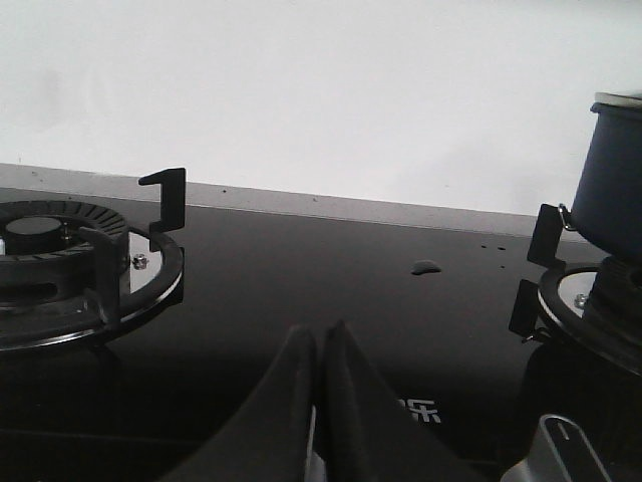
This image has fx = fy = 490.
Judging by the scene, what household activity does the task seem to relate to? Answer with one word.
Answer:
Cooking
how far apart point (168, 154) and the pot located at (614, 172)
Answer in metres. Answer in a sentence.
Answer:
It comes to 0.434m.
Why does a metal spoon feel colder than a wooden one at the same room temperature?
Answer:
Metal conducts heat away from your hand faster than wood does.
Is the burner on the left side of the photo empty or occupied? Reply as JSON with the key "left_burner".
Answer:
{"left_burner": "empty"}
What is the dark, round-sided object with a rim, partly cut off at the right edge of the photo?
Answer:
a dark pot
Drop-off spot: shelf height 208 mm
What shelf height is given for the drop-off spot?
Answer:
208 mm
